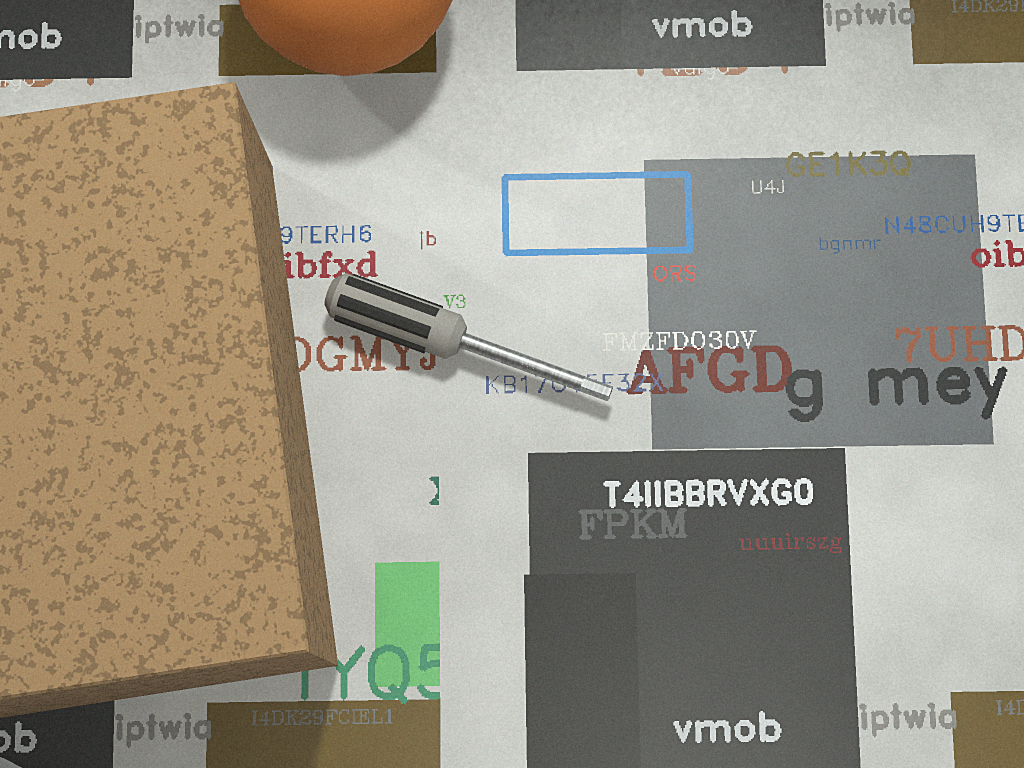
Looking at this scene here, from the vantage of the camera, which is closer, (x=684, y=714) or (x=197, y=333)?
(x=197, y=333)

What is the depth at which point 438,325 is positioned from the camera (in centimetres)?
60.8

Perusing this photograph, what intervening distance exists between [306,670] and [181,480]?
98mm

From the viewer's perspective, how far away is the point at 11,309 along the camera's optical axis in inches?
21.39

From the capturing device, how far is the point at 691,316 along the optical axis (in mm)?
624

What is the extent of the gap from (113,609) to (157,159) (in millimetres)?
133

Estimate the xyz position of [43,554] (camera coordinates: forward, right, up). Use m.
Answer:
(0.529, -0.133, -0.048)

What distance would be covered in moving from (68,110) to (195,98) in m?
0.038

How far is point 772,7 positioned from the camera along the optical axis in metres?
0.645

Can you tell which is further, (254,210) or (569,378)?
(569,378)

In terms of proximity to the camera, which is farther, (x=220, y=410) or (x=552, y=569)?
(x=552, y=569)

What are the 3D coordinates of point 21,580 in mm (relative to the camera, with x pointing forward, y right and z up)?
(528, -139, -56)

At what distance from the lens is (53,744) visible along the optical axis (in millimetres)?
599

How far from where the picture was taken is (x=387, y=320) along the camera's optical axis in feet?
1.996

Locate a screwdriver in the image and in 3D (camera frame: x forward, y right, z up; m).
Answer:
(433, 329), at (0.608, -0.026, 0.018)

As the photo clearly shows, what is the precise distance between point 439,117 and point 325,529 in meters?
0.146

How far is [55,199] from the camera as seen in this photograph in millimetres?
550

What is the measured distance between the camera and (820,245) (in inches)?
24.74
